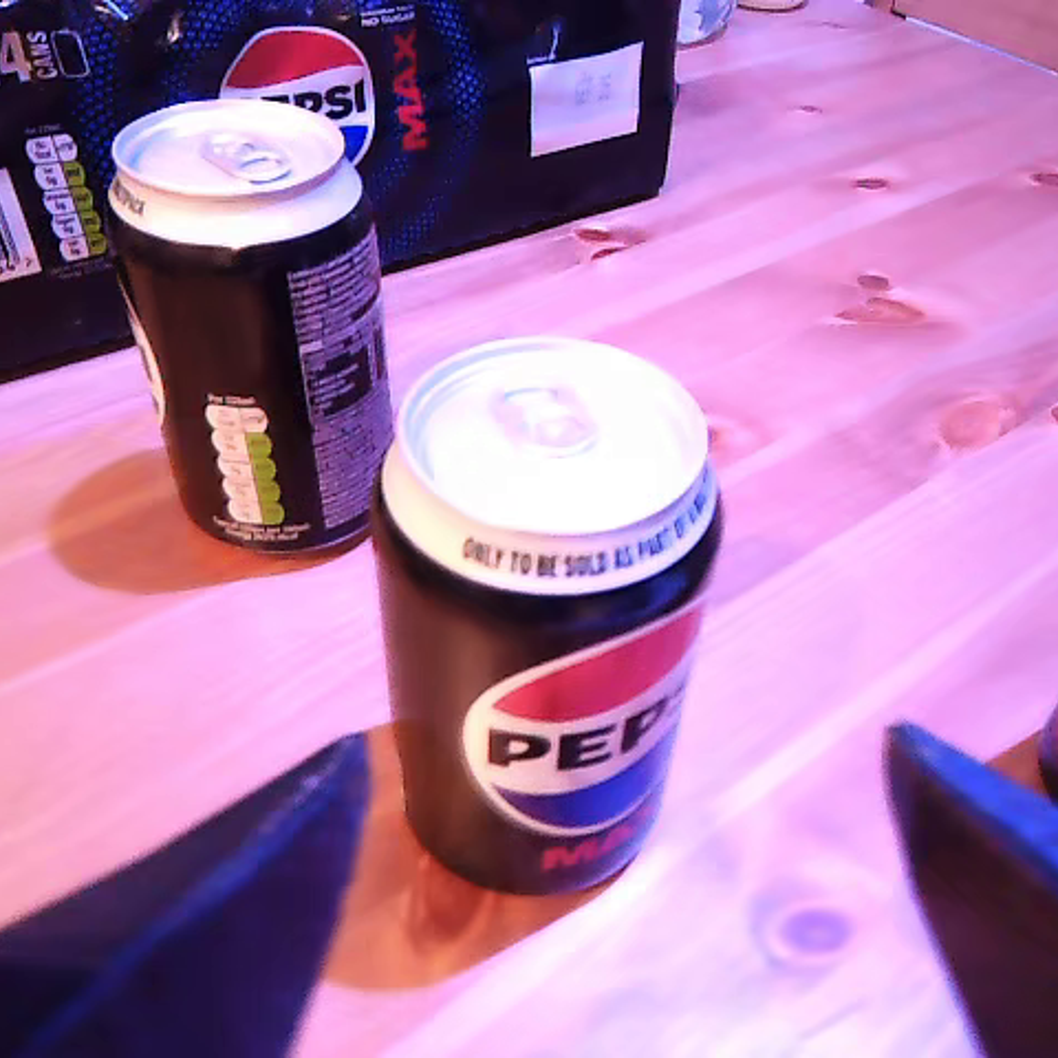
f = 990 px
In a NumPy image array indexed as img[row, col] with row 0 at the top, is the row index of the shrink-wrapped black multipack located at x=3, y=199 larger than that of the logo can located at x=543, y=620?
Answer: no
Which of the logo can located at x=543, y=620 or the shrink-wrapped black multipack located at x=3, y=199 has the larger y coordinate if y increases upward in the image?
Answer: the shrink-wrapped black multipack
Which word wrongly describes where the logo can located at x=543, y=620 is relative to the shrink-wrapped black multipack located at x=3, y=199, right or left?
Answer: left
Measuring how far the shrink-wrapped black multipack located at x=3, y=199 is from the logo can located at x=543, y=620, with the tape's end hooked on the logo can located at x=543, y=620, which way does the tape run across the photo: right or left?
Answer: left
